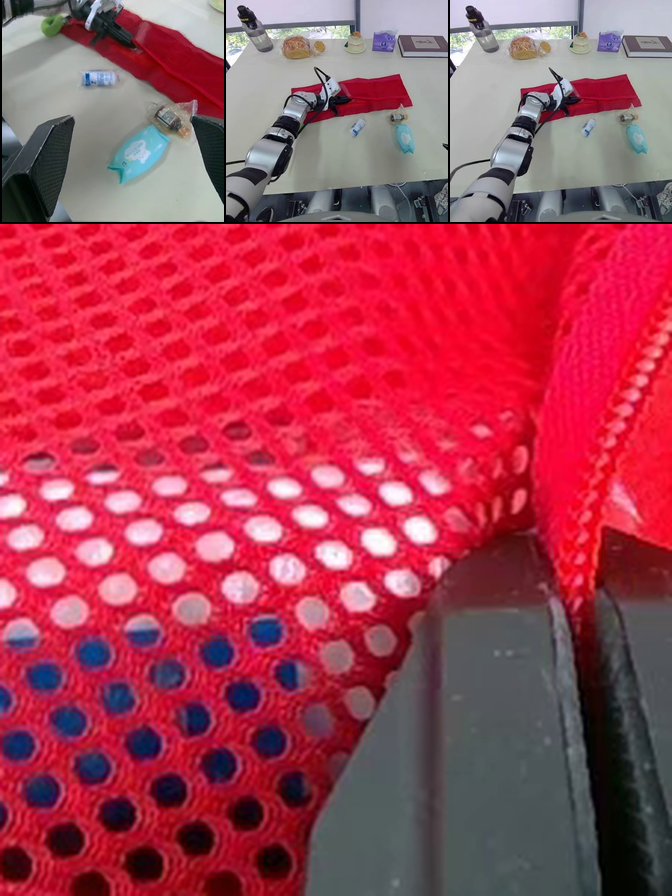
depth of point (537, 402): 4 in
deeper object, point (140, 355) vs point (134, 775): Point (140, 355)
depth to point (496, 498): 4 in
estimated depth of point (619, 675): 3 in
